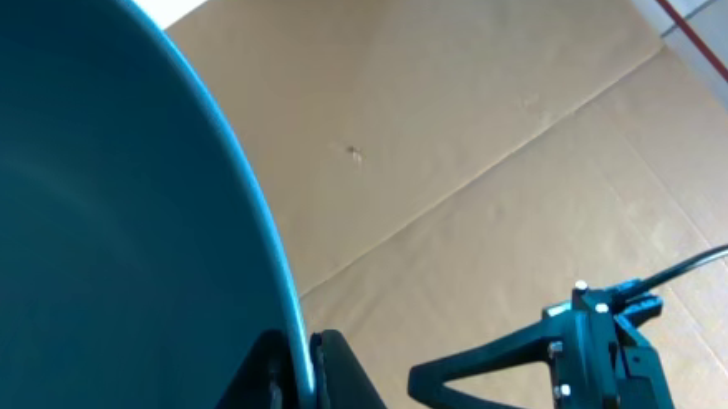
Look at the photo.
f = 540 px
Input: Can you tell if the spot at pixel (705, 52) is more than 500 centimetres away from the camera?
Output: No.
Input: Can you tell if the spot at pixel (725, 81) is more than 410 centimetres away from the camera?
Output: No.
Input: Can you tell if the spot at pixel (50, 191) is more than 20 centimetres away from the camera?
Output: No.
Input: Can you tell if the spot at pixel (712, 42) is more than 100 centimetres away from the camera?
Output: Yes.
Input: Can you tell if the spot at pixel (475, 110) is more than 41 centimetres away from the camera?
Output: Yes.
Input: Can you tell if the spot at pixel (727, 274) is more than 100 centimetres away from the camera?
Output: No.
